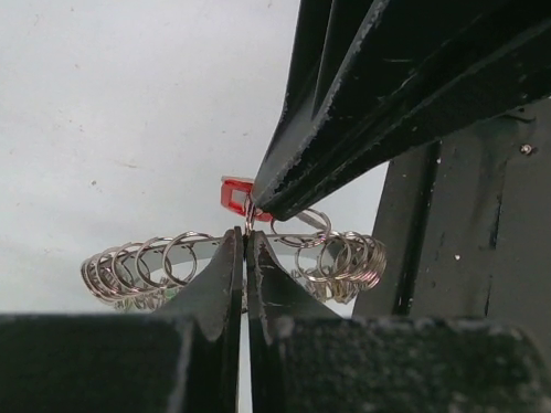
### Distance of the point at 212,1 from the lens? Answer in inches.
Roughly 18.0in from the viewpoint.

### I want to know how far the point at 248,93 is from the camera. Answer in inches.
Looks like 16.3in.

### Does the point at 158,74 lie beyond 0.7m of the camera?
Nope

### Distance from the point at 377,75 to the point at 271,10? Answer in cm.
Roughly 40.6cm in a straight line.

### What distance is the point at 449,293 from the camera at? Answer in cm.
35.8cm.

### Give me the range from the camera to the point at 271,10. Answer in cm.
It's about 45.5cm away.

